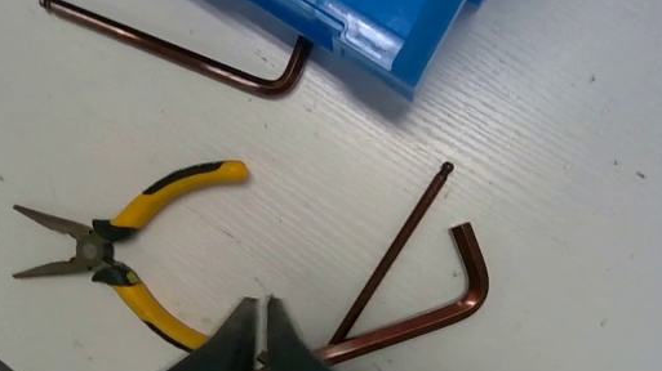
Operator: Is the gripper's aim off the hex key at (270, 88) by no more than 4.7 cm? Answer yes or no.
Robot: yes
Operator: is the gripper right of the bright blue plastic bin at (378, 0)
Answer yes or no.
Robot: no
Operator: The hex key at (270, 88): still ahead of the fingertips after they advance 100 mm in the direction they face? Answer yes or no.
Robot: yes
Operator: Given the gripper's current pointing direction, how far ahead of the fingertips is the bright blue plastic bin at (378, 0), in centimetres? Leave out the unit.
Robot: 17.7
